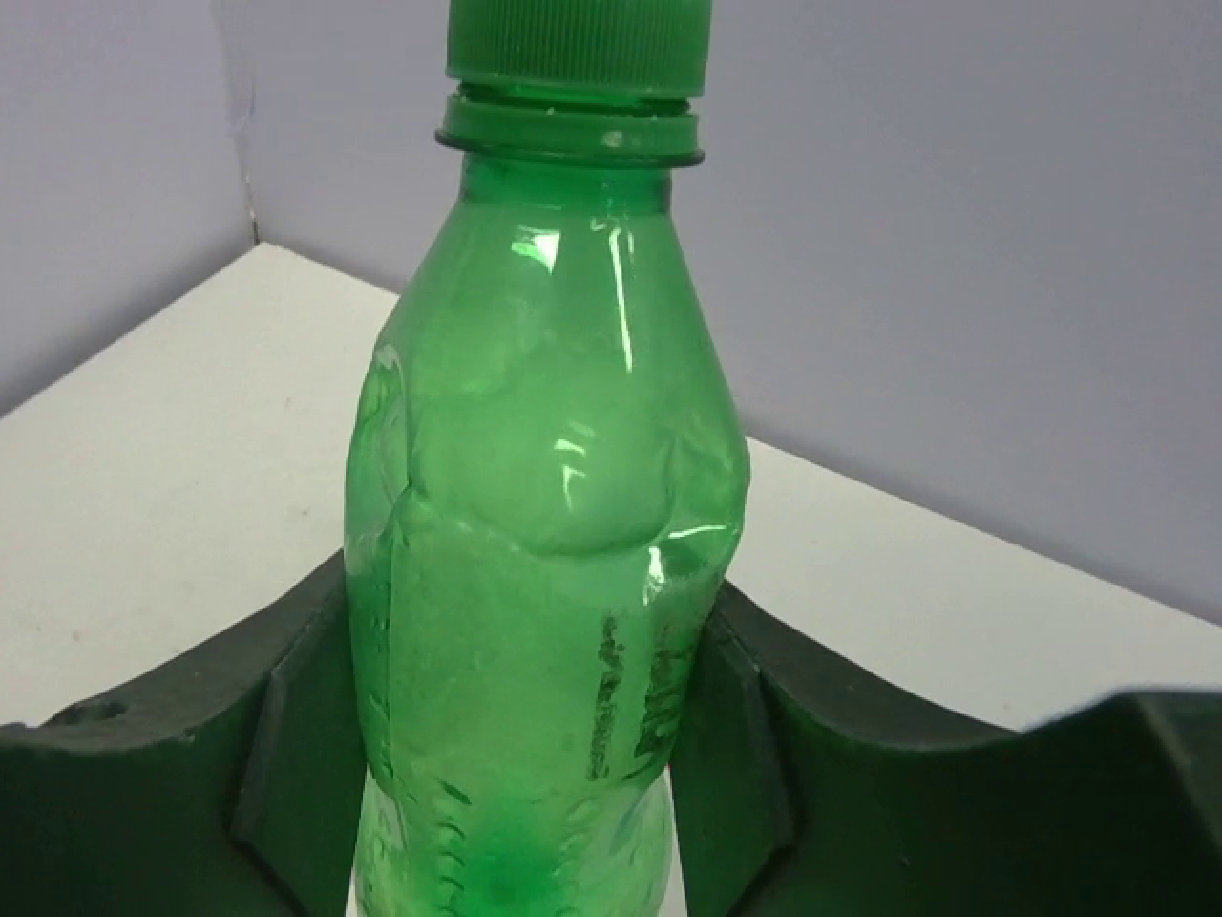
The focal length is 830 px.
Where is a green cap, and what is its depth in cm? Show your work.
Position in the image: (579, 71)
Edge pixels: (449, 74), (703, 83)
Size in pixels = sqrt((703 - 449)^2 + (83 - 74)^2) = 254 px
Physical size ≈ 2.9 cm
Depth = focal length * physical size / size in pixels = 830 * 2.9 / 254 = 9.5 cm
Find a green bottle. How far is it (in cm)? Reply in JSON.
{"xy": [550, 459], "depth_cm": 9.4}
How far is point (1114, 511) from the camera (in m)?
0.65
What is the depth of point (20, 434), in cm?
69.5
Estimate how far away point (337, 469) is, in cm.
70.2
